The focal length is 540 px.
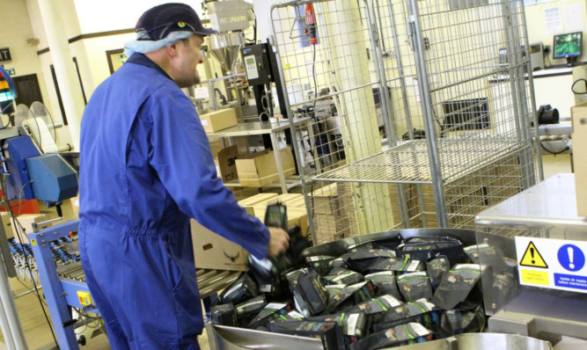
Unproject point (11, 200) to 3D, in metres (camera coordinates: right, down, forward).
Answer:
(-1.58, 0.14, 3.00)

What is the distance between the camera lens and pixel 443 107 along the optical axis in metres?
2.20

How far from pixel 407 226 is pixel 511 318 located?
1.76 m

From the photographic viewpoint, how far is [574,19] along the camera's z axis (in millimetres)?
4777

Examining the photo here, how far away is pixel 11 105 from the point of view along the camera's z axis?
2990 millimetres

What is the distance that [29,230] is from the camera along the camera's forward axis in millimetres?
3883

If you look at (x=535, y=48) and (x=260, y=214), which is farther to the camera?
(x=535, y=48)

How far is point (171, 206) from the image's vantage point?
1.68 metres

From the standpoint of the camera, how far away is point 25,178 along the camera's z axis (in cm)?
278

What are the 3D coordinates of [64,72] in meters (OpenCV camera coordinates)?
(-2.58, -1.16, 6.05)

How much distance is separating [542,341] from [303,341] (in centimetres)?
57

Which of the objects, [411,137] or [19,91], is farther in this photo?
[19,91]

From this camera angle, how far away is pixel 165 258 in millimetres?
1650

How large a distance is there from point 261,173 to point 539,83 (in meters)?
2.92

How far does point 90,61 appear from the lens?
33.6 feet

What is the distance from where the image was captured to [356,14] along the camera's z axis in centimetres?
301

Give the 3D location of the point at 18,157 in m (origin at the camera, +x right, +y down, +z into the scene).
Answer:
(-1.41, -0.09, 2.75)

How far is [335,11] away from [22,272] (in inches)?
136

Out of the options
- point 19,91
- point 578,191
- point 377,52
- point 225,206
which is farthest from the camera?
point 19,91

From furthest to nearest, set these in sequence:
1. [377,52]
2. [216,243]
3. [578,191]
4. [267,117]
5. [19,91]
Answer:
1. [19,91]
2. [267,117]
3. [377,52]
4. [216,243]
5. [578,191]

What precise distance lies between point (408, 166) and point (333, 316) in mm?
1030

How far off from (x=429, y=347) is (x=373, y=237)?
0.81m

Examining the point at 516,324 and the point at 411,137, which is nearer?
the point at 516,324
